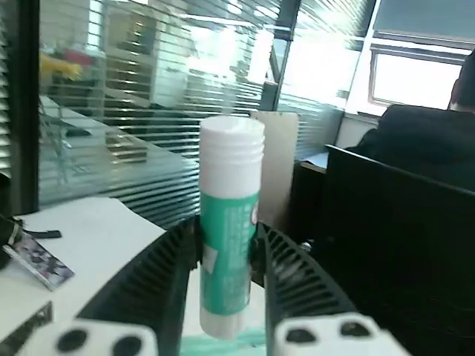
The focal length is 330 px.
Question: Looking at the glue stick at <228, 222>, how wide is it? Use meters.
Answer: 0.020 meters

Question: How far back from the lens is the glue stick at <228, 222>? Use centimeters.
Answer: 12.0 centimeters

